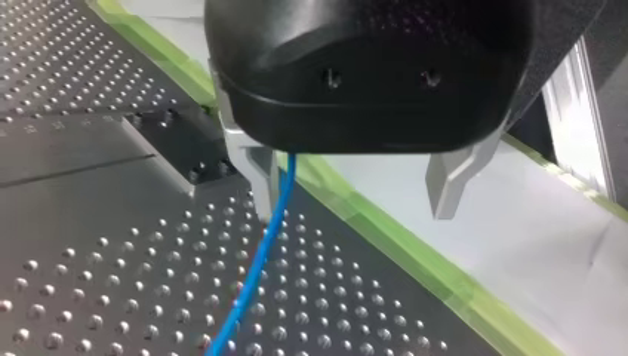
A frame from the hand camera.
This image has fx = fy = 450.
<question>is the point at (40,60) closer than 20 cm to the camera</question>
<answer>no</answer>
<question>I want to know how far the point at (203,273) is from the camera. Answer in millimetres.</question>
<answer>The depth is 283 mm.</answer>
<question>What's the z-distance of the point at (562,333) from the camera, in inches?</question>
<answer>Somewhere near 13.5 in.</answer>
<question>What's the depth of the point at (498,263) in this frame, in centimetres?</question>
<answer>Estimated at 37.8 cm.</answer>
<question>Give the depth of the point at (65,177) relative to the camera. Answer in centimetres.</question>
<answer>Roughly 30.7 cm.</answer>
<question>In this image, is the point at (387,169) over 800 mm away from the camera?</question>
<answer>no</answer>
